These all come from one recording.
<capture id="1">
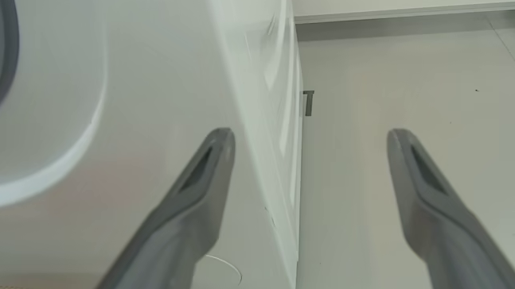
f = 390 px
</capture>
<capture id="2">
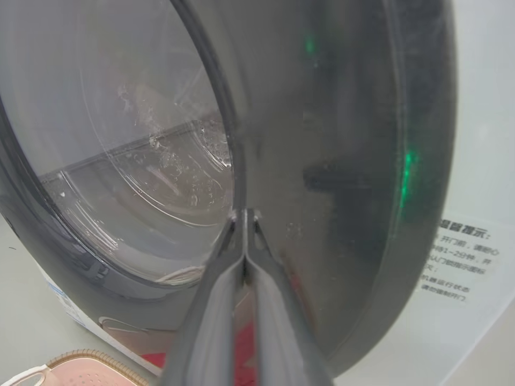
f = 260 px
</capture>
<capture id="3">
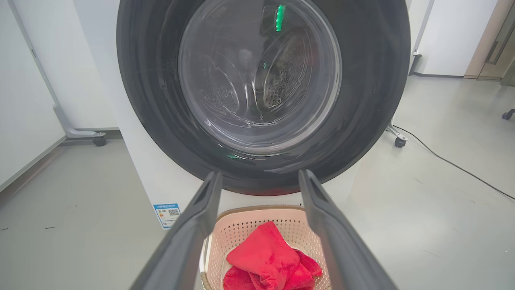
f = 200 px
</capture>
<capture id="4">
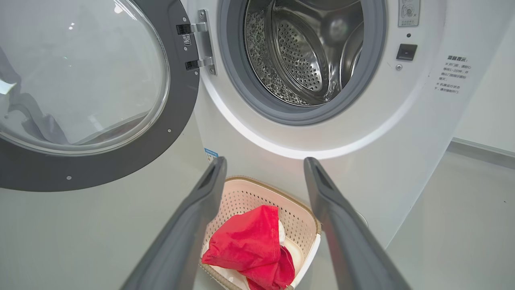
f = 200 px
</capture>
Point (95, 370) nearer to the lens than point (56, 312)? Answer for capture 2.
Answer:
yes
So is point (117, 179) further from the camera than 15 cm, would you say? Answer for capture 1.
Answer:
yes
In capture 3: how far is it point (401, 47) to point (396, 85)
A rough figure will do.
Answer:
approximately 5 cm
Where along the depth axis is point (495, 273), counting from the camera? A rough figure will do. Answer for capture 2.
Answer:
approximately 13 cm
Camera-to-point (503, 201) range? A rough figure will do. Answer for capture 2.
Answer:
approximately 12 cm
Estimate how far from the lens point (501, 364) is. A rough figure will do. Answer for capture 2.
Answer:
approximately 47 cm
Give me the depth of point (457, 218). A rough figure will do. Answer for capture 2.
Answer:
approximately 13 cm
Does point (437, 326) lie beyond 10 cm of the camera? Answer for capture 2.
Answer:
yes
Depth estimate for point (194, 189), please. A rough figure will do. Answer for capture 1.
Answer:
approximately 9 cm
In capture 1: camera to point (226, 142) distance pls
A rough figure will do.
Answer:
approximately 11 cm
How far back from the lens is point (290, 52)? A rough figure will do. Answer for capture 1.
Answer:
approximately 63 cm
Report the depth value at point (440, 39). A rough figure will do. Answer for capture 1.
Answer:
approximately 87 cm
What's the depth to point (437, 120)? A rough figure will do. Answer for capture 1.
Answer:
approximately 68 cm
